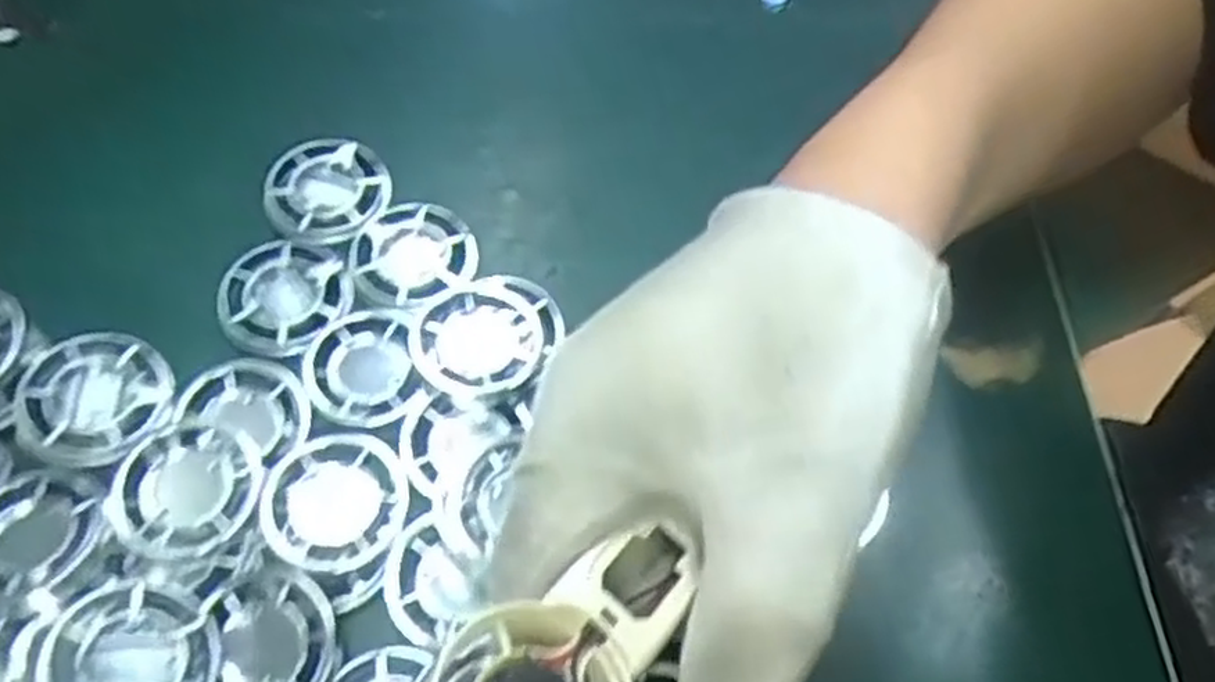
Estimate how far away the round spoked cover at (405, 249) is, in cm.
31.8
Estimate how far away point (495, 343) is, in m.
0.30
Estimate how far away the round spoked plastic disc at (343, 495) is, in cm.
27.4
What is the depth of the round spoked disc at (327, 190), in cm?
33.1
